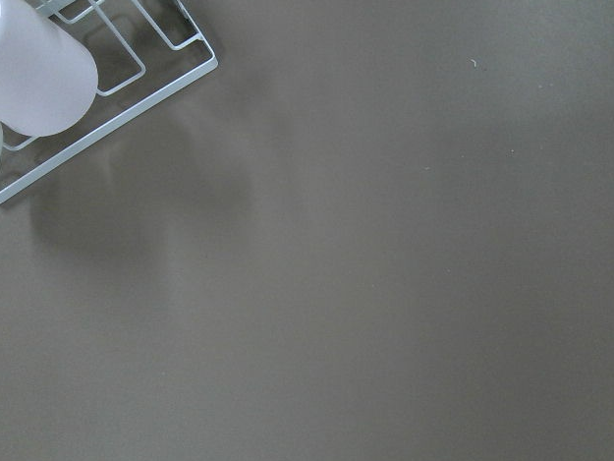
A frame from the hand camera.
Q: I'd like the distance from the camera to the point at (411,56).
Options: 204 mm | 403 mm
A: 403 mm
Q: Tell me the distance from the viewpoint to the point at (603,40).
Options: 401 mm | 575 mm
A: 401 mm
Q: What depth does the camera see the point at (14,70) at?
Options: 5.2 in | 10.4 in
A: 10.4 in
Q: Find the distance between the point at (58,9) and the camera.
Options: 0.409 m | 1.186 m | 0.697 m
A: 0.409 m
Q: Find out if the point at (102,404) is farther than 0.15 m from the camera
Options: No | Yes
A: Yes
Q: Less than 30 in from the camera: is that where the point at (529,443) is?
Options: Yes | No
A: Yes
